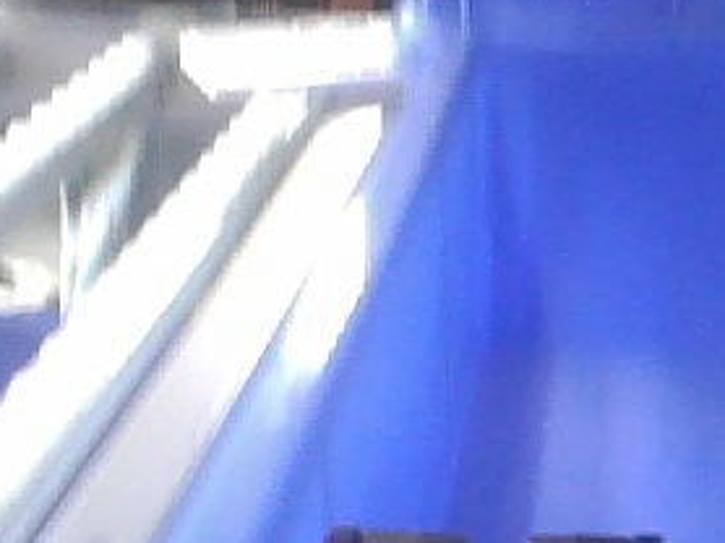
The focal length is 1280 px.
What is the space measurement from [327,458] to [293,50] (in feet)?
2.206

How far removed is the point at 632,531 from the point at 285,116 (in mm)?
490

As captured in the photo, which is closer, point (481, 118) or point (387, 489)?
point (387, 489)

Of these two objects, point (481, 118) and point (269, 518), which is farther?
point (481, 118)

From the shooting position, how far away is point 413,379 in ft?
1.398

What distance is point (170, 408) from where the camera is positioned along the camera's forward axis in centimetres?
55.7

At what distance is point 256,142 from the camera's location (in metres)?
0.904

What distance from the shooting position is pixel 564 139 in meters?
0.595

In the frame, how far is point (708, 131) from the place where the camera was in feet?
1.907

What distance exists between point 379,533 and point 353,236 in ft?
0.879

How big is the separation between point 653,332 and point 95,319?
11.40 inches

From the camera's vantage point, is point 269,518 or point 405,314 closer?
point 269,518

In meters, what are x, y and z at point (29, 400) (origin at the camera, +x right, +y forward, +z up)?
(-0.158, 0.625, -0.062)

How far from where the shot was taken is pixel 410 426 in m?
0.426

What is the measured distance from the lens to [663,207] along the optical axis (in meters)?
0.600

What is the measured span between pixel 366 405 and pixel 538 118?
281 mm

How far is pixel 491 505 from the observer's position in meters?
0.531

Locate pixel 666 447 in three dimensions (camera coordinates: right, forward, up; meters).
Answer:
(0.136, 0.567, -0.079)

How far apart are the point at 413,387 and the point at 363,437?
0.084 meters

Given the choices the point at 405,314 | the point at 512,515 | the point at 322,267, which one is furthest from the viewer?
the point at 512,515

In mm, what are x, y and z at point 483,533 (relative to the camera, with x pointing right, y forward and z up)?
(49, 514, -106)

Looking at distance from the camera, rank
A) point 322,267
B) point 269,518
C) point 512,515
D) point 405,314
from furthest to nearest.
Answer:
point 512,515
point 405,314
point 322,267
point 269,518

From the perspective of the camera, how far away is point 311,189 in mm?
757
